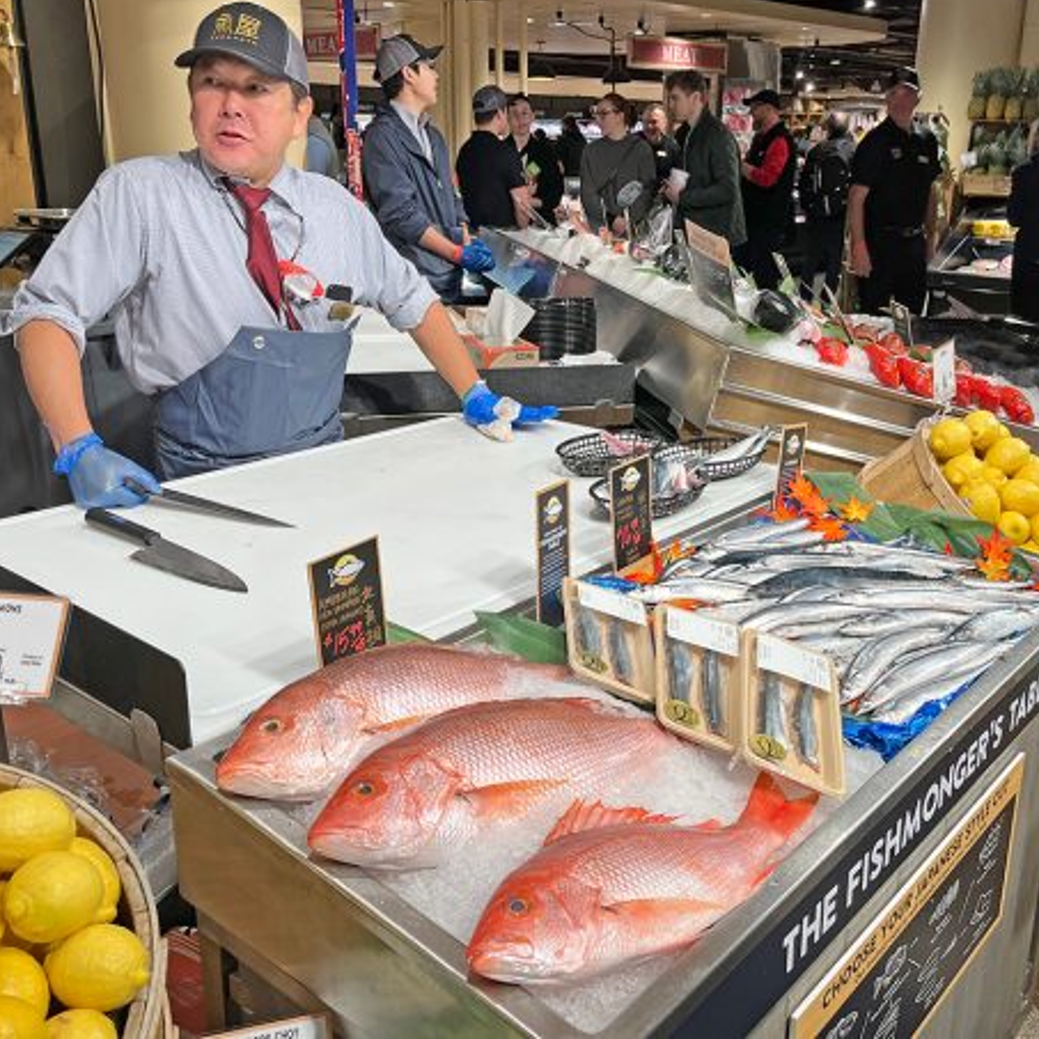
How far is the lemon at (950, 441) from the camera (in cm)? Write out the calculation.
Edge pixels: (927, 438), (972, 438)
Actual size ≈ 11.8 cm
Apparent size = 972 - 927 = 45 px
Focal length ≈ 1130 px
Distance from the camera = focal length × actual size / apparent size = 1130 × 11.8 / 45 = 296.3 cm
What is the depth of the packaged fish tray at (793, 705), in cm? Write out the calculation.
Edge pixels: (794, 642), (793, 784)
Actual size ≈ 15.7 cm
Apparent size = √((794 - 793)² + (784 - 642)²) = 142 px
Distance from the camera = focal length × actual size / apparent size = 1130 × 15.7 / 142 = 124.9 cm
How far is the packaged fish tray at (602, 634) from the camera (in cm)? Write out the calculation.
Edge pixels: (566, 579), (652, 704)
Actual size ≈ 19.2 cm
Apparent size = √((652 - 566)² + (704 - 579)²) = 152 px
Distance from the camera = focal length × actual size / apparent size = 1130 × 19.2 / 152 = 142.7 cm
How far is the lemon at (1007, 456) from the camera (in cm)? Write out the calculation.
Edge pixels: (1020, 439), (995, 469)
Actual size ≈ 10.2 cm
Apparent size = √((1020 - 995)² + (469 - 439)²) = 39 px
Distance from the camera = focal length × actual size / apparent size = 1130 × 10.2 / 39 = 295.5 cm
